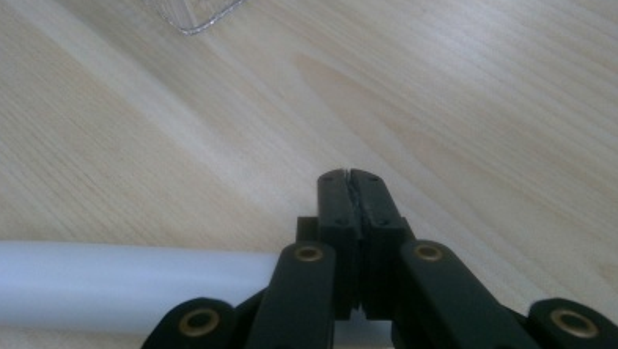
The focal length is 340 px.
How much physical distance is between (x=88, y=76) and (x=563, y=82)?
0.216m

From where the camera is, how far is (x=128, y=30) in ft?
0.523

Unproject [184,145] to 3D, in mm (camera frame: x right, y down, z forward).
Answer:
(-50, -12, 138)

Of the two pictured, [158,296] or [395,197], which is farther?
[395,197]

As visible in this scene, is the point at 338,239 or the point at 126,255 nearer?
the point at 338,239

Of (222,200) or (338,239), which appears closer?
(338,239)

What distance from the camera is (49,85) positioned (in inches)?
5.78

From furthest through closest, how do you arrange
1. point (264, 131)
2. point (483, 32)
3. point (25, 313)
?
point (483, 32)
point (264, 131)
point (25, 313)

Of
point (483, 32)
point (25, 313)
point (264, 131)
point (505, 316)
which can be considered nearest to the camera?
point (505, 316)

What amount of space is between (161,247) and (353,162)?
0.257ft

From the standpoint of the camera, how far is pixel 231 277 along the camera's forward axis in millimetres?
86

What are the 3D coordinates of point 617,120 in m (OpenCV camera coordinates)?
(0.139, -0.025, 0.151)

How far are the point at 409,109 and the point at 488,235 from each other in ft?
0.199

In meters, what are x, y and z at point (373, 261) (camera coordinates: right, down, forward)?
(0.014, 0.019, 0.075)

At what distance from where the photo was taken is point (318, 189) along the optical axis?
91 millimetres

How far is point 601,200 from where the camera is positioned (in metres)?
0.136

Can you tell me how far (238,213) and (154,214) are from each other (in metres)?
0.031

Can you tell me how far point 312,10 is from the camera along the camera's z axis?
0.552 ft

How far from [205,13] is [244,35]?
0.063 ft

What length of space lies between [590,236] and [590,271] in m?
0.014

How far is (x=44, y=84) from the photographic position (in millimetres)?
147

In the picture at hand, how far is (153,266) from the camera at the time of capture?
0.316ft

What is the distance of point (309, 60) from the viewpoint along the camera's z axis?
0.514 ft
